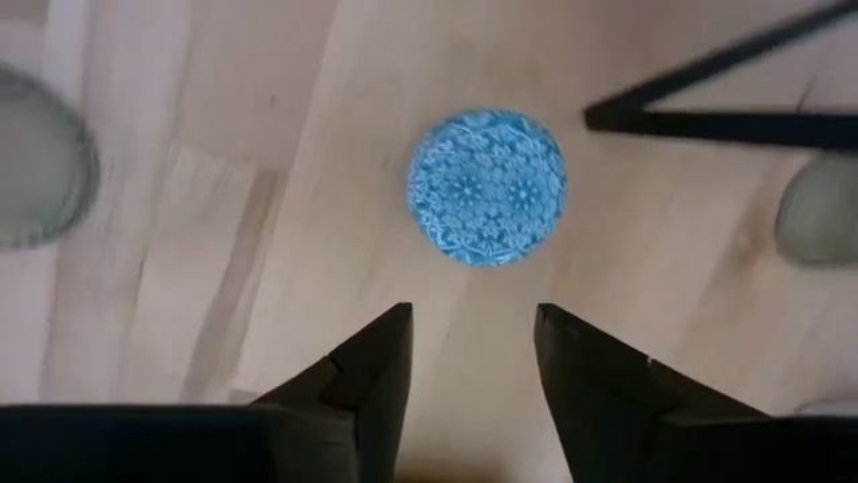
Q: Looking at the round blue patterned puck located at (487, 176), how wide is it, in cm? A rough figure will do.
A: roughly 6cm
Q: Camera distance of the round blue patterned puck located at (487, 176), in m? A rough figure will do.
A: It's about 0.17m away.
